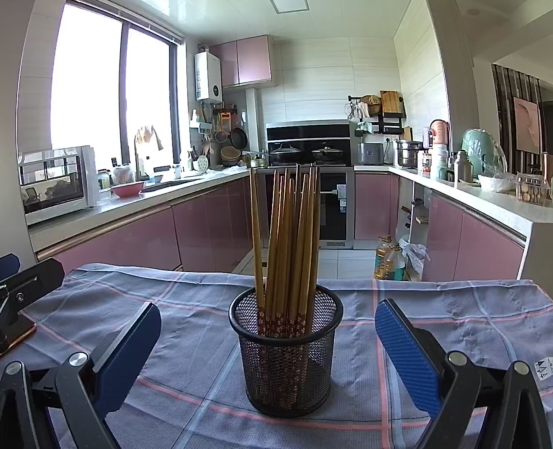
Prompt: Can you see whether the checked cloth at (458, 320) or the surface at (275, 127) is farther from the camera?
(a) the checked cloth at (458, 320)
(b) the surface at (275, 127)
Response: b

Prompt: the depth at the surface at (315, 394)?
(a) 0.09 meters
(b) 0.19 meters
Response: b

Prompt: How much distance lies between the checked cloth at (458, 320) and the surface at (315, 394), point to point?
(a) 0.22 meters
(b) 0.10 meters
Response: a

